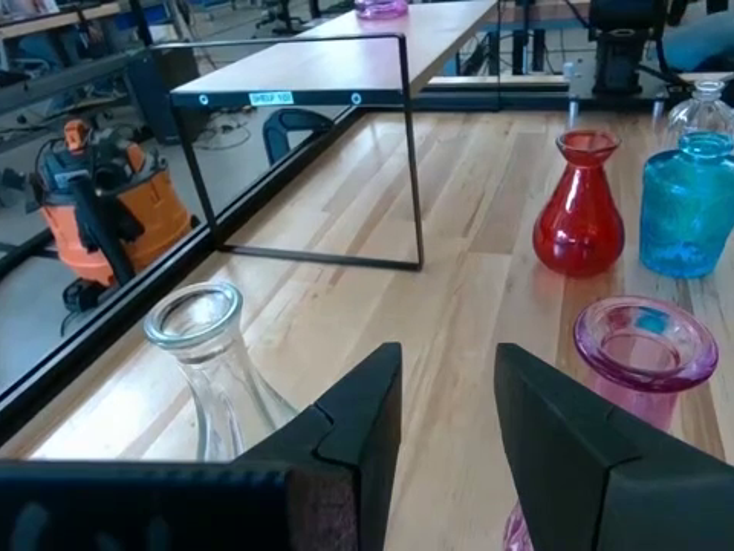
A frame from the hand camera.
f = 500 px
Query: Sideways, where's the blue vase located at (701, 181) compared to the fingertips in mm?
Result: right: 185 millimeters
Query: Would you need to slide right to line up with the red vase located at (578, 231)?
Result: yep
Query: How far are the fingers' ends from the ribbed pink vase located at (646, 345) in mm?
Result: 56 millimeters
